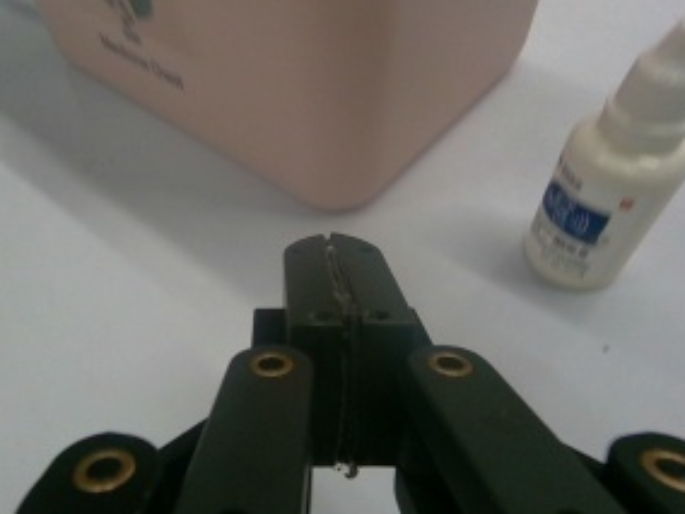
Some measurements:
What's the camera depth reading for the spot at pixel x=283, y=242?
Close to 19.4 centimetres.

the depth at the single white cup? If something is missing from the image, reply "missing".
missing

